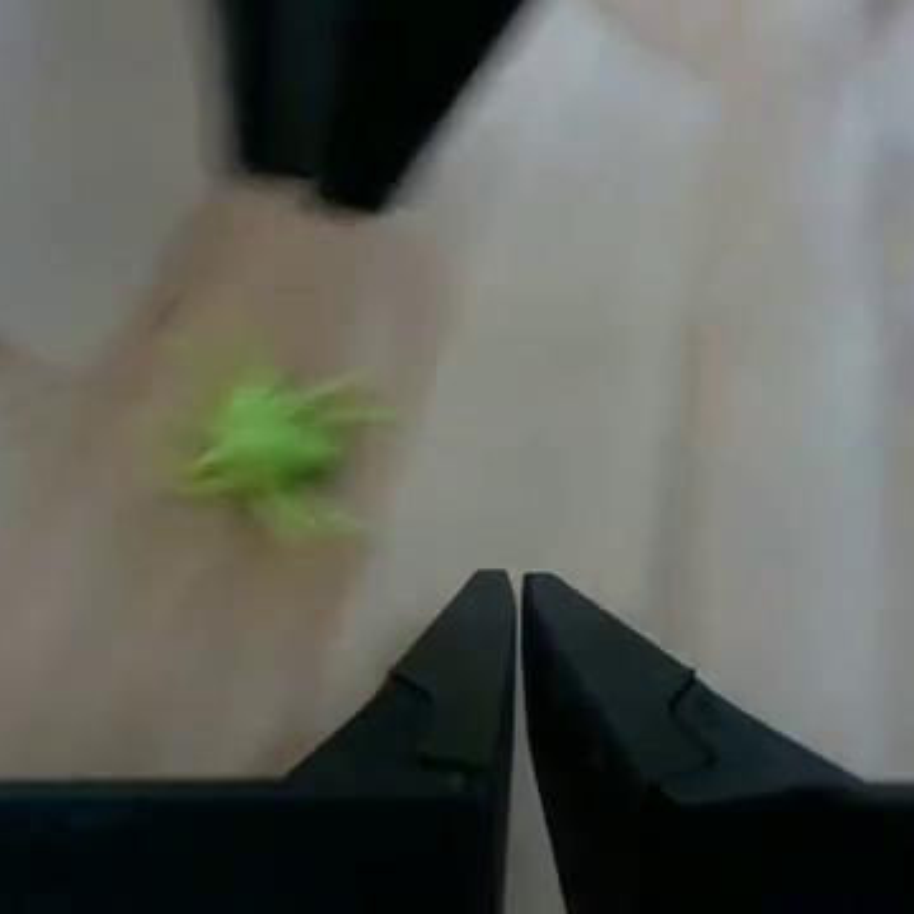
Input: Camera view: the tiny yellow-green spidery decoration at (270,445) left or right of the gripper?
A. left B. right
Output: A
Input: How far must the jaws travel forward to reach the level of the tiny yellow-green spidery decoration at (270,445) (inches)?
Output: 0.4 inches
